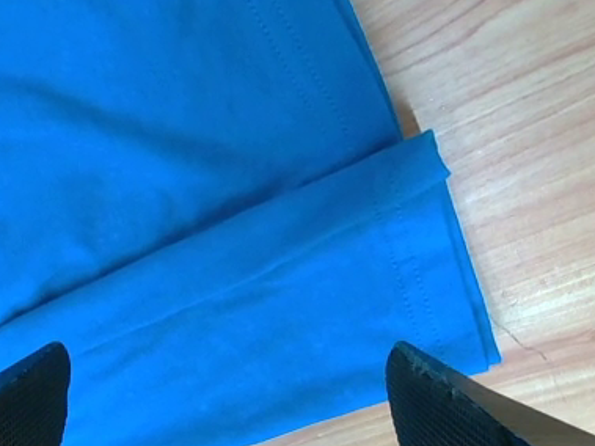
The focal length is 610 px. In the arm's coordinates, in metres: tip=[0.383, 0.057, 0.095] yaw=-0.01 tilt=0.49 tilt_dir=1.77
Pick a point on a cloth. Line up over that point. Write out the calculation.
Cloth: pixel (109, 138)
Where the gripper would land: (249, 277)
Offset right in the picture ≈ -0.048 m
Offset up in the picture ≈ 0.042 m
Picture right, in the arm's axes = (cos(yaw), sin(yaw)) = (cos(-0.01), sin(-0.01)) = (1.000, -0.010)
Picture up, in the arm's axes = (-sin(yaw), cos(yaw)) = (0.010, 1.000)
Move = offset right × picture right + offset up × picture up = -0.048 × (1.000, -0.010) + 0.042 × (0.010, 1.000) = (-0.048, 0.042) m
Target = tip + move = (0.383, 0.057) + (-0.048, 0.042) = (0.335, 0.099) m
Length of the move = √((-0.048)² + 0.042²) = 0.064 m
Already lined up (within 0.02 m)? 0.064 ≥ 0.02, so no
